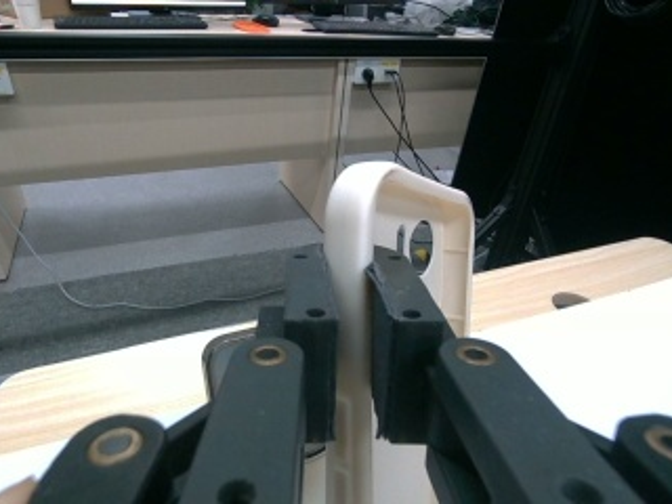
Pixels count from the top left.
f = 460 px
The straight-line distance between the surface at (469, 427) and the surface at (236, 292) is 4.9 ft.
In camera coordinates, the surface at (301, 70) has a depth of 4.9 ft.
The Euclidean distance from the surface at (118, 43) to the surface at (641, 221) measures 4.3 ft.
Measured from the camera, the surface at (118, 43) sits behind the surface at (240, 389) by 2.9 ft.
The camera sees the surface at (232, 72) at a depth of 4.6 ft.
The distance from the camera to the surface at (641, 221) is 4.0 ft.
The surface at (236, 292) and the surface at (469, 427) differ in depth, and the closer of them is the surface at (469, 427).
